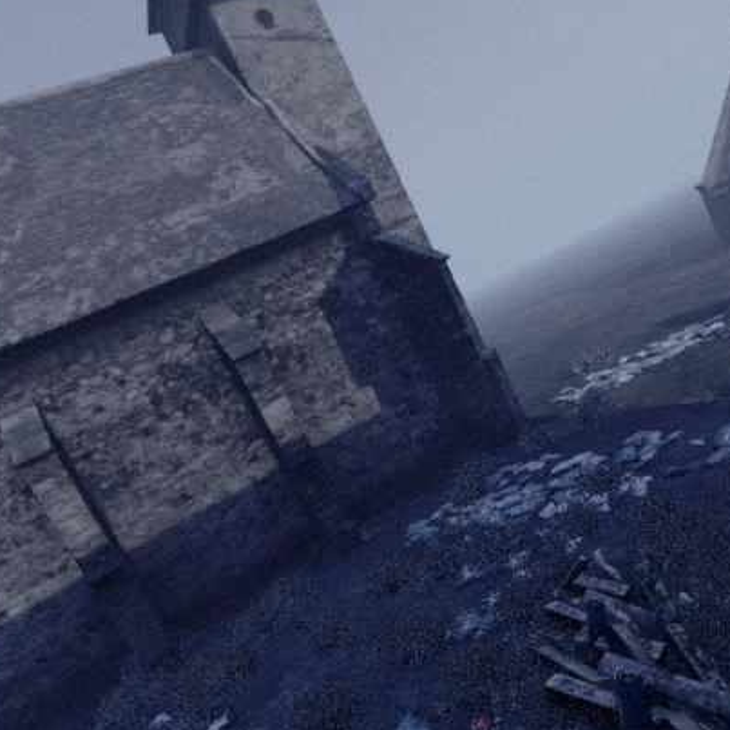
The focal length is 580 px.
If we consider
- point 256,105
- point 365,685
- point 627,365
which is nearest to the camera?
point 365,685

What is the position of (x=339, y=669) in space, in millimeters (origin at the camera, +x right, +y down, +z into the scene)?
(-351, 4333, 7892)

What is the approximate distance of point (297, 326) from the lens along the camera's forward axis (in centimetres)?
1396

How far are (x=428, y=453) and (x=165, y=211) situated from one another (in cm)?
853

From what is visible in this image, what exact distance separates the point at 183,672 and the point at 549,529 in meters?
6.78

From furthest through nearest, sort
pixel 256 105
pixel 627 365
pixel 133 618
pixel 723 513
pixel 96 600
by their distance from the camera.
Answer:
pixel 256 105 > pixel 627 365 > pixel 96 600 > pixel 133 618 > pixel 723 513

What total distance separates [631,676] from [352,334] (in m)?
11.0

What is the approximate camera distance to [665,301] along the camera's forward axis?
21778 millimetres

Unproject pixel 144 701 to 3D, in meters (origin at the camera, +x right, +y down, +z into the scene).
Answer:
(-3.71, 5.72, 9.60)

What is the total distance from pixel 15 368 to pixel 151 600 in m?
5.38

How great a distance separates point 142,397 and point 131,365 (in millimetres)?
719

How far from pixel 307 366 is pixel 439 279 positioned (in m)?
3.75

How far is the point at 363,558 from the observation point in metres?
11.6

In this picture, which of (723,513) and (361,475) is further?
(361,475)

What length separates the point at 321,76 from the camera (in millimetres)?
17501

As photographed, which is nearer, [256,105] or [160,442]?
[160,442]

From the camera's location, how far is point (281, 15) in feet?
56.8

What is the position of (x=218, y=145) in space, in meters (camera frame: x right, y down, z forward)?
(-3.66, -5.47, 15.68)

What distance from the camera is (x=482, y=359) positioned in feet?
45.8

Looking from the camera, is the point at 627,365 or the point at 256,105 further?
the point at 256,105

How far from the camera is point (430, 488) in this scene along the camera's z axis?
13935mm

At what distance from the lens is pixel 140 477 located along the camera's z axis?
41.0ft

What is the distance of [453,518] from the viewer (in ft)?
35.9
